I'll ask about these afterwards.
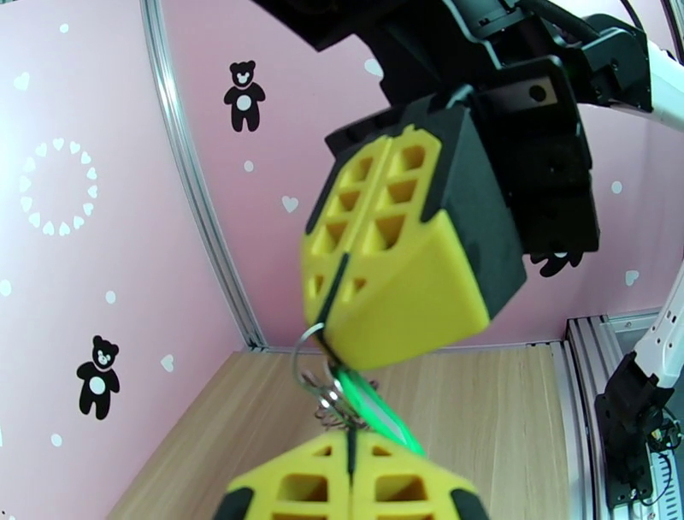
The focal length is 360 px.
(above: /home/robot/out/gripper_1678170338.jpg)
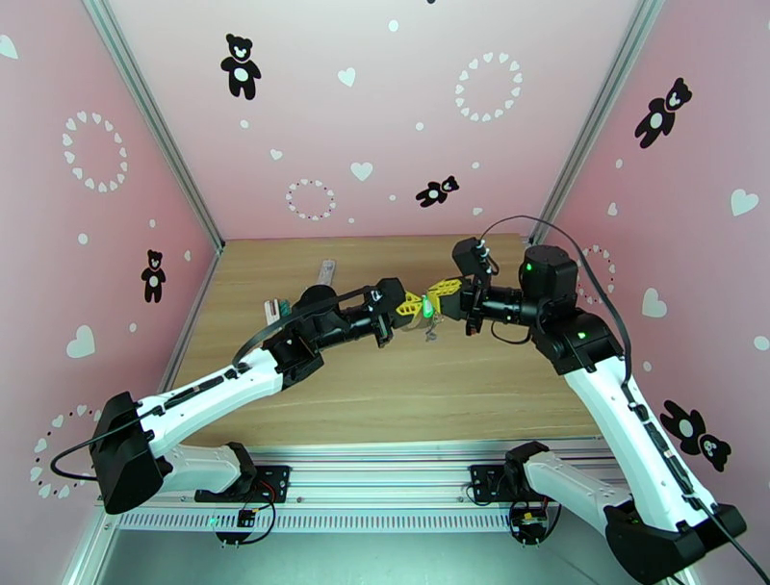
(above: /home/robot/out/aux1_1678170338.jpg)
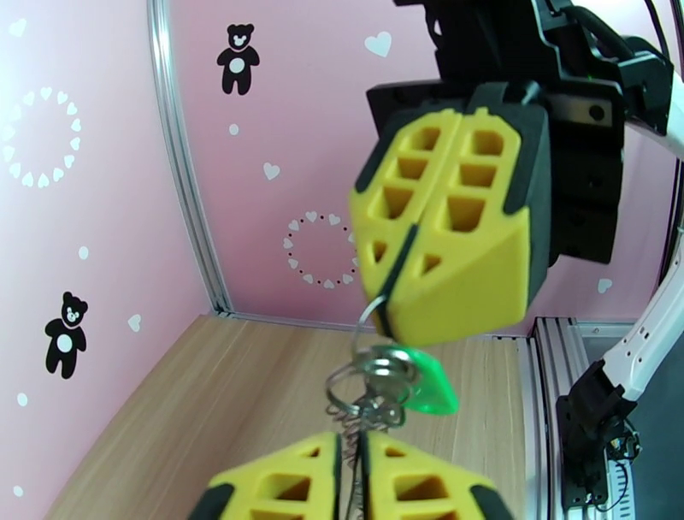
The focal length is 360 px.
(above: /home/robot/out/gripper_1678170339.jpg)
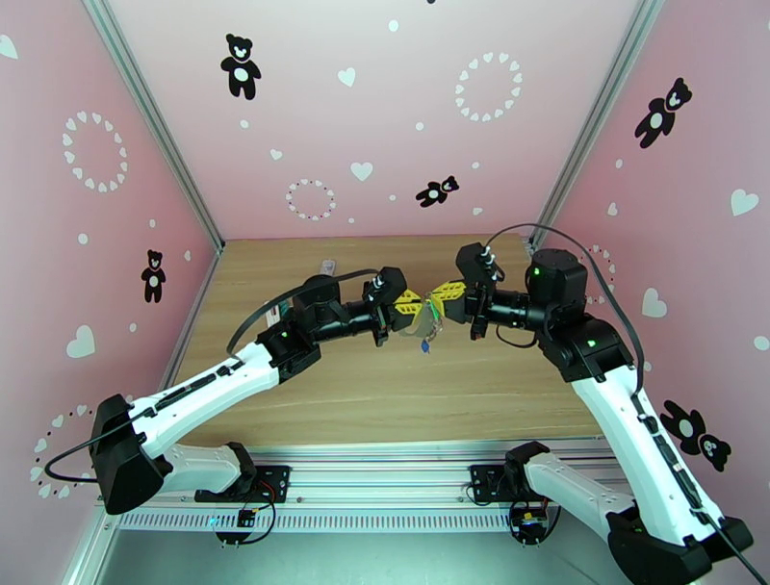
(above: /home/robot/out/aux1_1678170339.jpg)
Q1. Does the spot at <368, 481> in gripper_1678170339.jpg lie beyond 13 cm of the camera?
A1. no

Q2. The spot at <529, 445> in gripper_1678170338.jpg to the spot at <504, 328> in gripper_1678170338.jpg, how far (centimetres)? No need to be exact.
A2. 30 cm

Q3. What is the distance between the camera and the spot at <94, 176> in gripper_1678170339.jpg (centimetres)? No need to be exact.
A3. 51 cm

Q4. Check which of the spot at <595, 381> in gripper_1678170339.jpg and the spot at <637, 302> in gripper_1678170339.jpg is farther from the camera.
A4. the spot at <637, 302> in gripper_1678170339.jpg

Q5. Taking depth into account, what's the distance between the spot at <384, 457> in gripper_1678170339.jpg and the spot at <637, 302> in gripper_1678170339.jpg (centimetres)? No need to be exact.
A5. 77 cm

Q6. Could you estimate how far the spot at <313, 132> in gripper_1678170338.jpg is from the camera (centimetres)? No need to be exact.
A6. 63 cm

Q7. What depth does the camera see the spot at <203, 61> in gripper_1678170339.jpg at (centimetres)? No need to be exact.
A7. 60 cm

